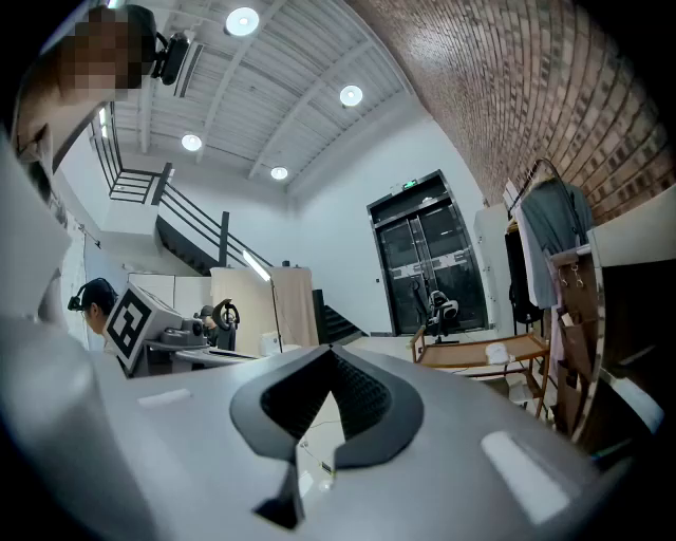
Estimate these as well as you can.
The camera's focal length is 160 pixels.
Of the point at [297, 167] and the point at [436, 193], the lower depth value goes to the point at [436, 193].
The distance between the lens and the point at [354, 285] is 413 centimeters.
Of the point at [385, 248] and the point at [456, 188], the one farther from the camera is the point at [385, 248].
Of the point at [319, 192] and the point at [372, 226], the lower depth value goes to the point at [372, 226].
